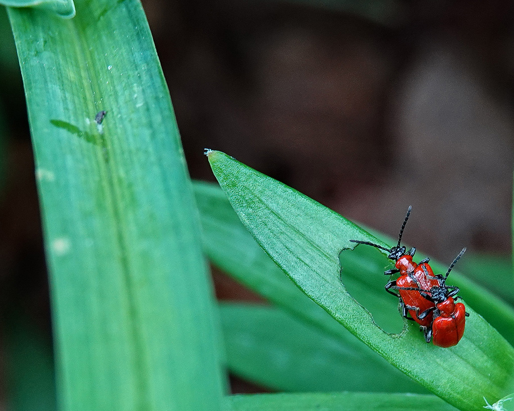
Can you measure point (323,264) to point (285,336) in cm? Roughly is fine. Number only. 3
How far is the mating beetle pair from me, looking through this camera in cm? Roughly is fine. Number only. 6
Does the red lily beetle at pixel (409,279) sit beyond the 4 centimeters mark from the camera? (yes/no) Yes.
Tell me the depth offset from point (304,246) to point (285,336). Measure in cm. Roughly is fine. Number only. 3
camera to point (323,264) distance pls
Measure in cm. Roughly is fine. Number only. 5
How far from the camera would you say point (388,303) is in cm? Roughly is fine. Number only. 6
